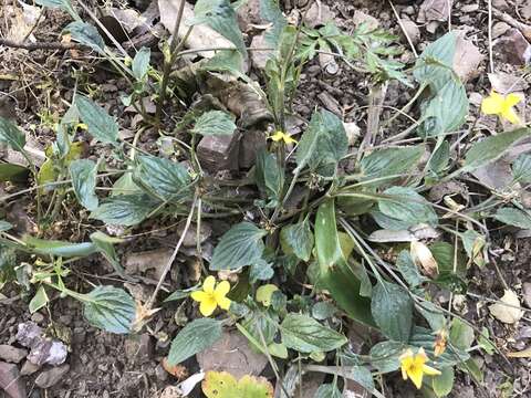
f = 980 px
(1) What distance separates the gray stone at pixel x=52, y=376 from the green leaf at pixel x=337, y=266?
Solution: 0.163 meters.
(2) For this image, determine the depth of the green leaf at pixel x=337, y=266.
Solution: 0.504 meters.
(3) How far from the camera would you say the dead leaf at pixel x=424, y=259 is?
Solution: 0.503 meters.
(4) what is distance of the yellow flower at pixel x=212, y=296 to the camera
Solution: 0.468 meters.
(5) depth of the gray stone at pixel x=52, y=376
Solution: 0.520 meters.
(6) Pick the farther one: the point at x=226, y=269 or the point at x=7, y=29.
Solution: The point at x=7, y=29.
